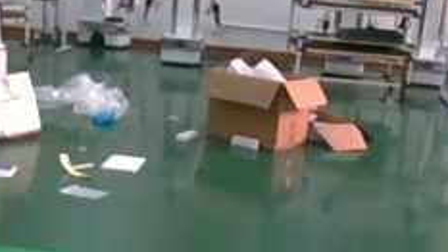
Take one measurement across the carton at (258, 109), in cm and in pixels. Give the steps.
Actual span: about 64.4 cm
Edge pixels: (207, 103), (309, 116)
Apparent span = sqrt((309 - 207)^2 + (116 - 103)^2) = 103 px
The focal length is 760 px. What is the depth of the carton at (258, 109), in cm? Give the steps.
Depth = focal length * actual span / apparent span = 760 * 64.4 / 103 = 475.2 cm
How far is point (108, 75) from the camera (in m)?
6.22
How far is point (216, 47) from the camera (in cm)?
686.8
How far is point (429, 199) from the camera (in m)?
4.05
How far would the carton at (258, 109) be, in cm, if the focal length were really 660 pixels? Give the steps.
Depth = focal length * actual span / apparent span = 660 * 64.4 / 103 = 412.7 cm
